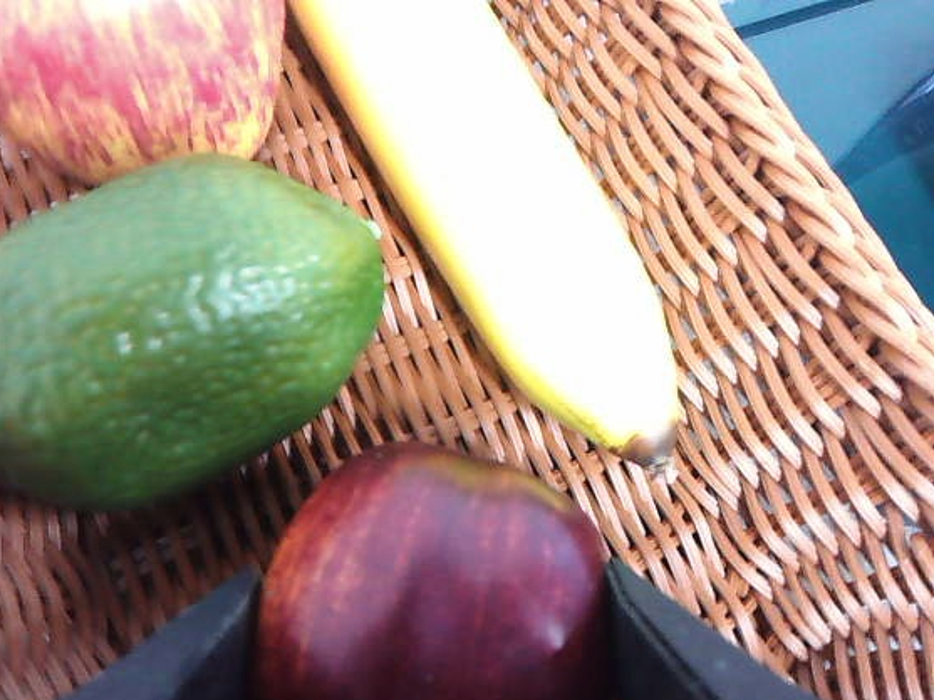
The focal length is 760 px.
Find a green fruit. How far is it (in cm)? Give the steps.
Location: (151, 328)
Edges: (93, 190), (218, 474)
Apparent size = √((218 − 93)² + (474 − 190)²) = 310 px
True size ≈ 5.5 cm
Depth = focal length × true size ÷ apparent size = 760 × 5.5 ÷ 310 = 13.5 cm
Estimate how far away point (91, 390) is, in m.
0.124
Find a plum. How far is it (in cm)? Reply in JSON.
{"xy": [431, 628], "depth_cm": 9.6}
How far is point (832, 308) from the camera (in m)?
0.147
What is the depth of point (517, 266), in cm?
15.1
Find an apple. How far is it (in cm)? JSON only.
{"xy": [111, 69], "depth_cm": 13.8}
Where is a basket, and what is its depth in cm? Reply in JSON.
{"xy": [824, 454], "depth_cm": 15.5}
